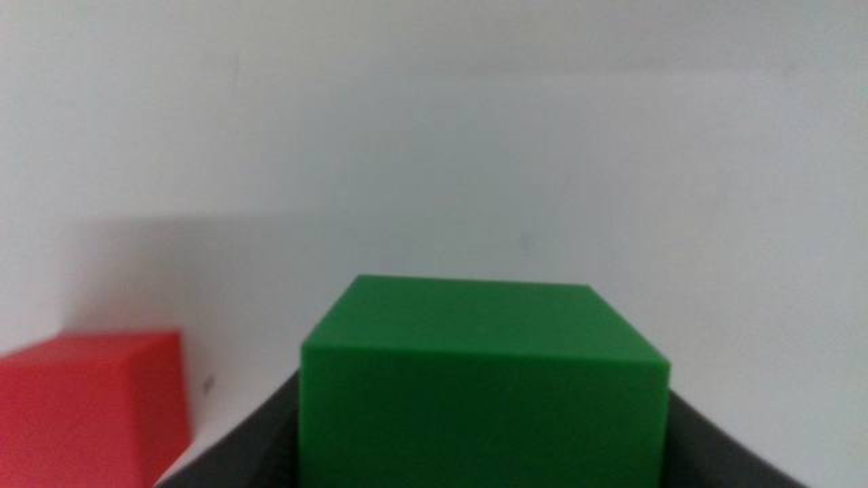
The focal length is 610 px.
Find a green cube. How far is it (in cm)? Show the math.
Pixel: (486, 384)
Opposite edges: (300, 381), (667, 381)
Span in the image = 667 − 300 = 367 px
Real span ≈ 5.5 cm
Depth = focal length × real span / span in the image = 610 × 5.5 / 367 = 9.1 cm
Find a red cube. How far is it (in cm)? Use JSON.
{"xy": [95, 424], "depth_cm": 19.6}
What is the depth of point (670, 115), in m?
0.245
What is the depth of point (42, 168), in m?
0.243
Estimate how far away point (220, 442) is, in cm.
8.6
